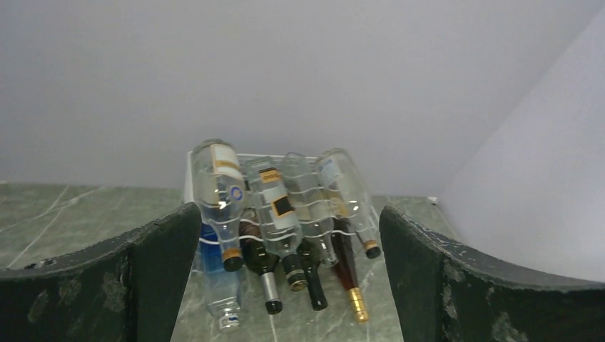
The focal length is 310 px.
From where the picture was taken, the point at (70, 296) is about 6.3 cm away.
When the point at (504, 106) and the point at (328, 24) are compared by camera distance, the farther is the point at (504, 106).
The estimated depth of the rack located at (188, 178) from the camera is 57.3 cm.
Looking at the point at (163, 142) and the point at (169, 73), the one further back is the point at (163, 142).
